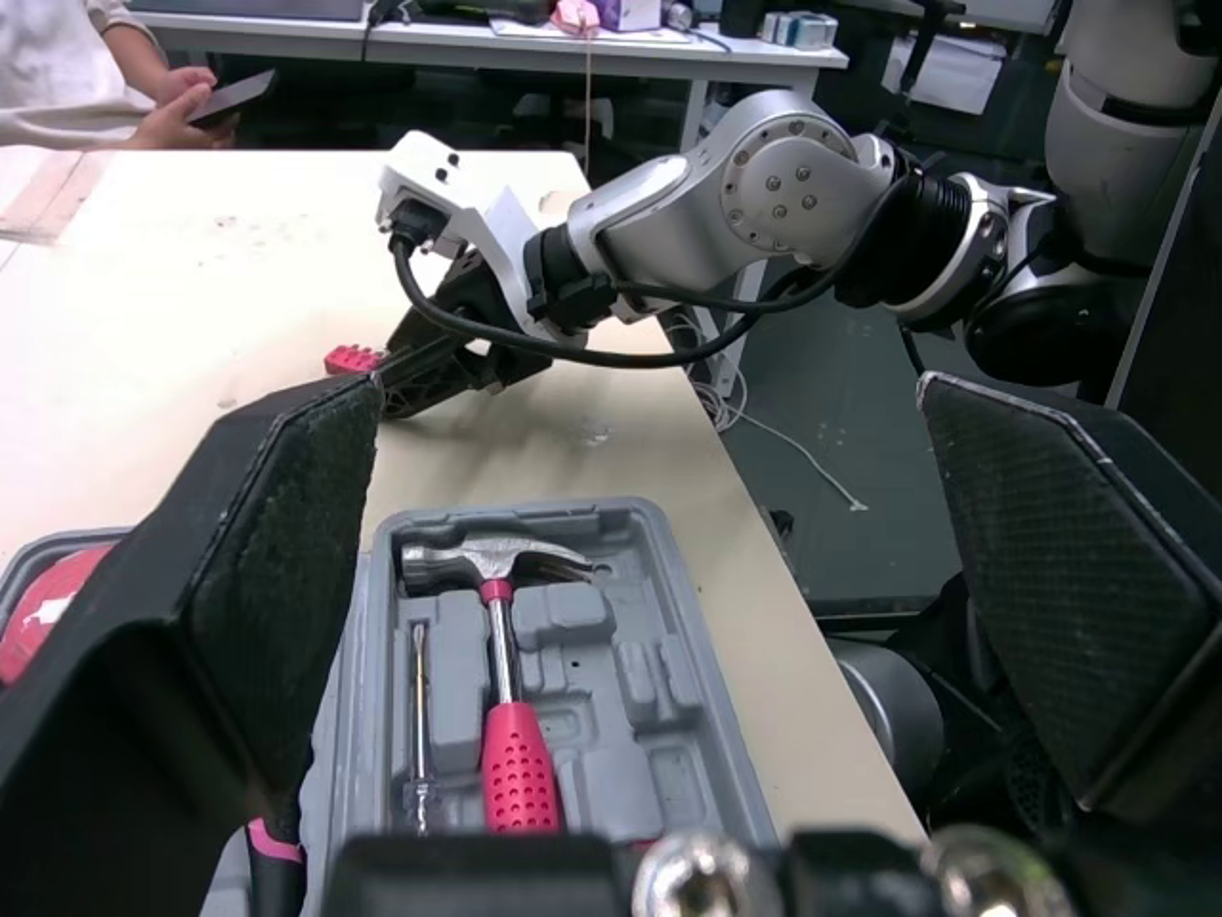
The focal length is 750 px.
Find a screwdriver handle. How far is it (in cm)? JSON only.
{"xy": [520, 778], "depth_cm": 22.5}
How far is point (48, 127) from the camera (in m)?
0.952
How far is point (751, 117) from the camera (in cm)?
30.0
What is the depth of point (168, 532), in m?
0.060
